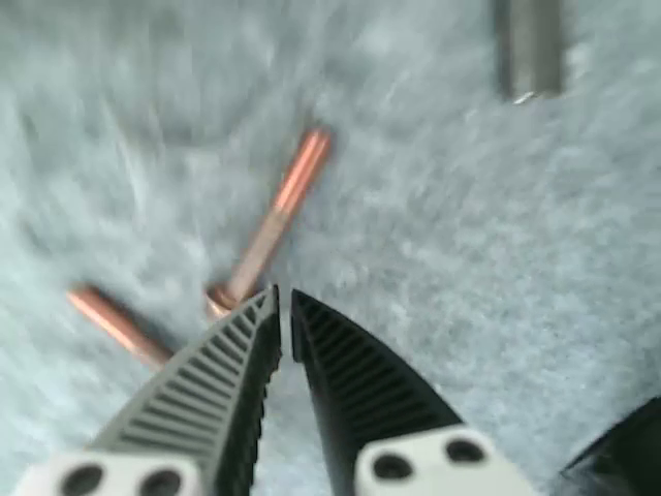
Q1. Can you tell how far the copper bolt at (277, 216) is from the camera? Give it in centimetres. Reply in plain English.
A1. Depth: 15.6 centimeters.

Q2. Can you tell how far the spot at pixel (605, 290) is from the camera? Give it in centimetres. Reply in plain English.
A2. Depth: 16.9 centimeters.

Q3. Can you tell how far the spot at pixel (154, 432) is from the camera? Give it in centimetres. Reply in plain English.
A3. Depth: 8.2 centimeters.

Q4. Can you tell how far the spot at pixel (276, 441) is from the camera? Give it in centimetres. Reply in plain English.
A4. Depth: 19.3 centimeters.

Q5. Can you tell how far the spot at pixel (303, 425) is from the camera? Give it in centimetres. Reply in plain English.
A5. Depth: 18.9 centimeters.

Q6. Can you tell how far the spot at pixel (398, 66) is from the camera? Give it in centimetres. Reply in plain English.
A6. Depth: 14.3 centimeters.

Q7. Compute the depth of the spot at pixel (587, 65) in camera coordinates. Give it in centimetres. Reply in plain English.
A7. I'd say 14.3 centimeters.

